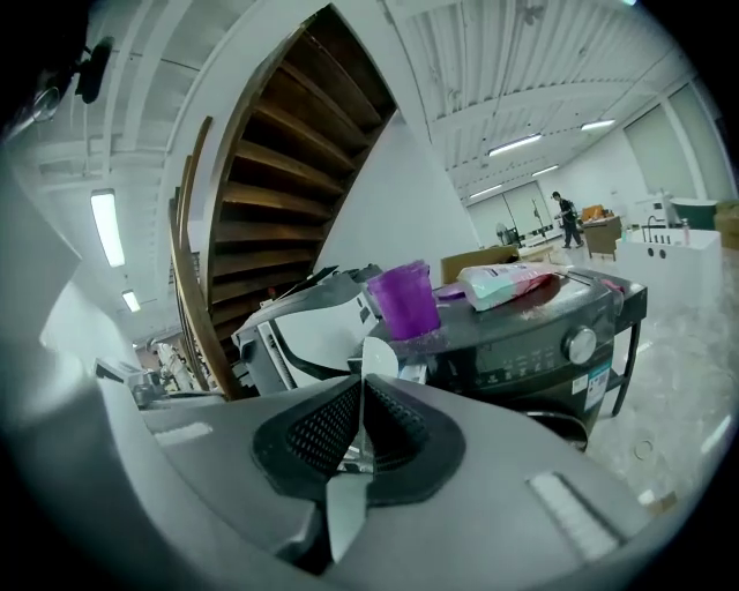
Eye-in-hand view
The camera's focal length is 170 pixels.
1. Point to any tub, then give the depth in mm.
(408, 297), 388mm
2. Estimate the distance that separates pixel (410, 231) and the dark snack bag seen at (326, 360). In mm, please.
I can't find the dark snack bag in this picture.
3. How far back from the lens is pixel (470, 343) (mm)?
Pixel (470, 343) has a depth from the camera of 272mm.
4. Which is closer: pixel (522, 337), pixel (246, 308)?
When pixel (522, 337) and pixel (246, 308) are compared by distance to the camera, the closer is pixel (522, 337).
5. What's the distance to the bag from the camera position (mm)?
The estimated depth of the bag from the camera is 327mm.
